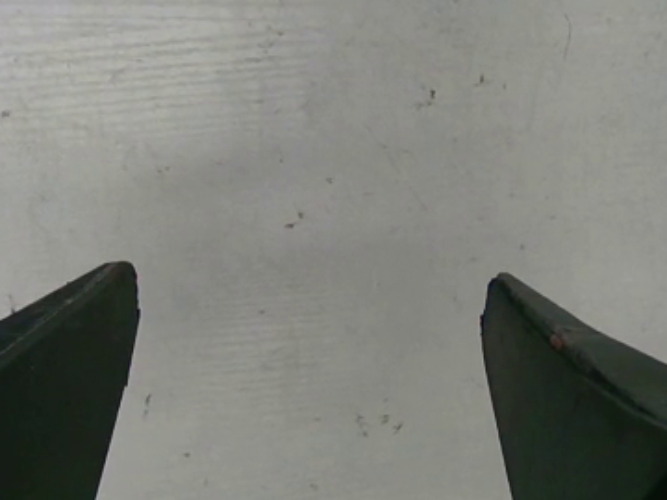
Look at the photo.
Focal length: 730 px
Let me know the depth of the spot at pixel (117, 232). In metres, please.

Roughly 0.306 metres.

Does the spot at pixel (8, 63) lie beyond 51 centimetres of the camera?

No.

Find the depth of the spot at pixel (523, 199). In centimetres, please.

Roughly 33.5 centimetres.

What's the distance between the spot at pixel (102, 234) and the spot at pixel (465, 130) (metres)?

Roughly 0.164 metres in a straight line.

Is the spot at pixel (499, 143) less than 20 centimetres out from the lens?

No.

